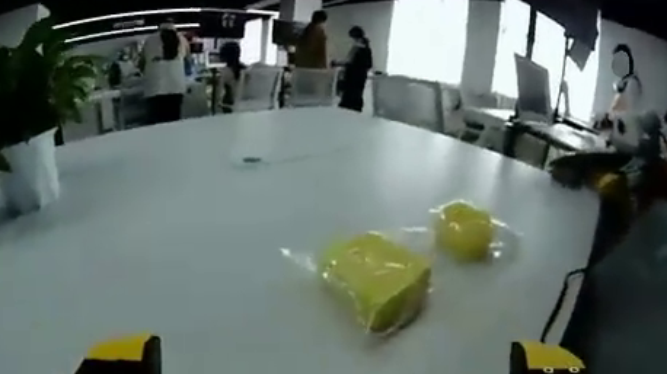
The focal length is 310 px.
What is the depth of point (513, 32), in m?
3.237
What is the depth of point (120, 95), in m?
2.438
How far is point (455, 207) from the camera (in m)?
0.381
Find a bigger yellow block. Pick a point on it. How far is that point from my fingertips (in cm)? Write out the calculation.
Where the fingertips would meet: pixel (329, 315), depth ≈ 12.4 cm
Bigger yellow block: pixel (383, 280), depth ≈ 25.2 cm
Ahead = object depth − fingertip depth = 25.2 − 12.4 = 12.8 cm
Right of the fingertips ≈ 4.3 cm
Down from the fingertips ≈ 2.0 cm
Straight-line distance = √(ahead² + right² + down²) = √(12.8² + 4.3² + 2.0²) = 13.7 cm
